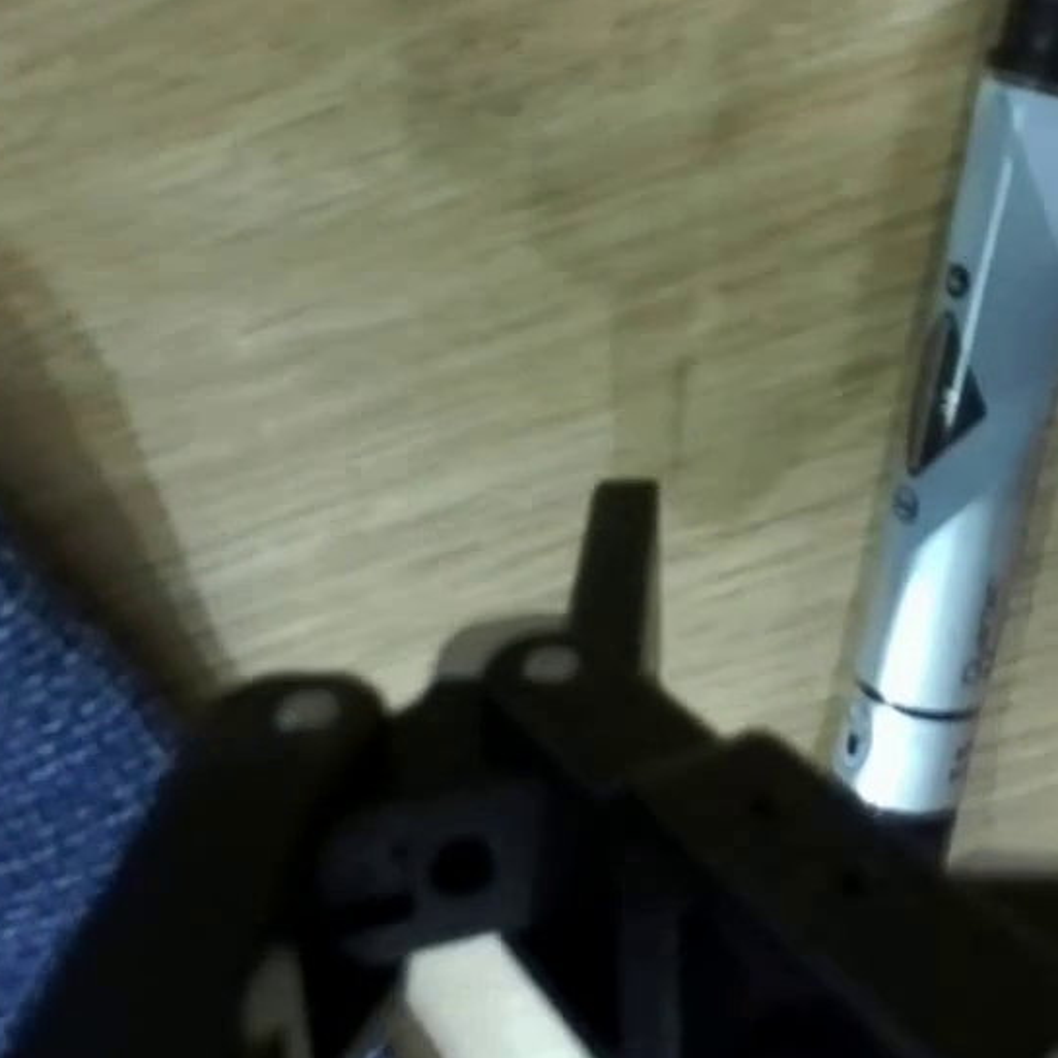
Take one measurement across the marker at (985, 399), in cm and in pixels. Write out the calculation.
True span: about 1.4 cm
Endpoints: (921, 384), (1052, 415)
Apparent span = sqrt((1052 - 921)^2 + (415 - 384)^2) = 135 px
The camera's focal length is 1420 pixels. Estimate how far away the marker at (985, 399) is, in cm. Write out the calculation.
Distance = focal length * true span / apparent span = 1420 * 1.4 / 135 = 14.7 cm
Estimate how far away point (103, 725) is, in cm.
16.9
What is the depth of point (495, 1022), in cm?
19.8
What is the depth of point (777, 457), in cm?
17.1
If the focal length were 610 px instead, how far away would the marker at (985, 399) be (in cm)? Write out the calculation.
Distance = focal length * true span / apparent span = 610 * 1.4 / 135 = 6.3 cm
